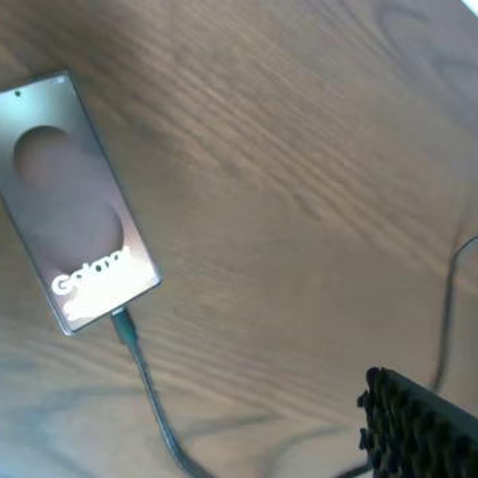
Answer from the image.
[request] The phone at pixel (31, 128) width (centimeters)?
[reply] 7.3cm
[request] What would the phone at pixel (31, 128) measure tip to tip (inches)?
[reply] 6.3in
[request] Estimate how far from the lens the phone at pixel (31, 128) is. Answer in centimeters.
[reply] 27.8cm
